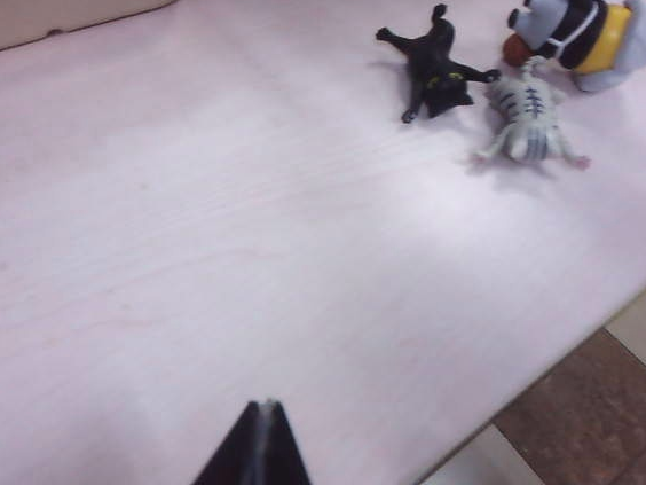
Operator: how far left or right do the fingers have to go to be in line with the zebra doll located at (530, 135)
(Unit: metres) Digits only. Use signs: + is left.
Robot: -0.094
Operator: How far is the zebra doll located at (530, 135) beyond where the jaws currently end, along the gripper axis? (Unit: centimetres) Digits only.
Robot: 13.5
